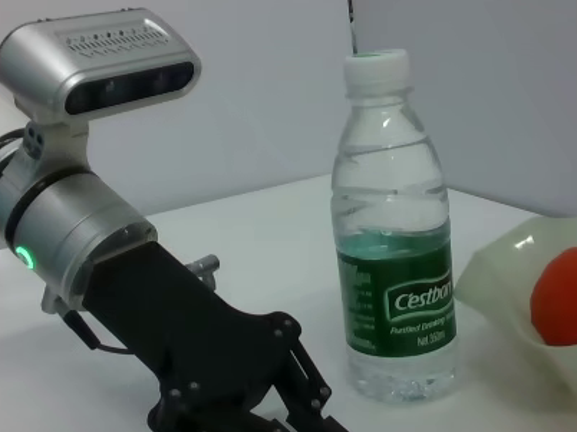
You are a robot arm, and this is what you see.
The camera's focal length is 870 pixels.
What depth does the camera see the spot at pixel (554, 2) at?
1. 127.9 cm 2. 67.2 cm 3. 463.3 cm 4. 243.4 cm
2.
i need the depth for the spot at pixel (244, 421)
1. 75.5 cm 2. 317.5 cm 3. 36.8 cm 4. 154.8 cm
3.
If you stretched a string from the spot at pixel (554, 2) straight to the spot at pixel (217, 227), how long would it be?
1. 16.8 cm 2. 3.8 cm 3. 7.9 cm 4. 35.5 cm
4.
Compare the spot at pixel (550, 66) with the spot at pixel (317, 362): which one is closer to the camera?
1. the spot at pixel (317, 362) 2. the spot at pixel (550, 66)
1.
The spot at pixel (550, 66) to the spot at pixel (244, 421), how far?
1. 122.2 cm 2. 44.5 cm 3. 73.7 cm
2.
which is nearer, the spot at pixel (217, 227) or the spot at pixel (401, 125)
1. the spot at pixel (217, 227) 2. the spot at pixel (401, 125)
2.
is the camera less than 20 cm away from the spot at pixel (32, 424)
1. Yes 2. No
2.
